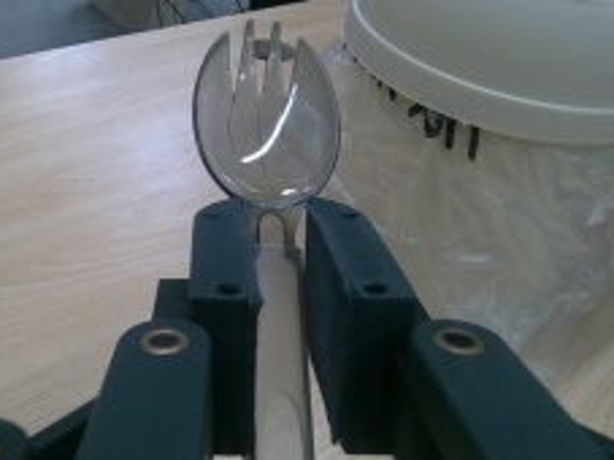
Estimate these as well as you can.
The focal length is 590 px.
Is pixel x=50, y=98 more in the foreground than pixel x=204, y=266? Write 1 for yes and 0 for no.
0
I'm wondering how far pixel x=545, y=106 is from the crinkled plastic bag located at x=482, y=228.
approximately 5.5 centimeters
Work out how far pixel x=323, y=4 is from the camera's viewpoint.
approximately 65.7 centimeters
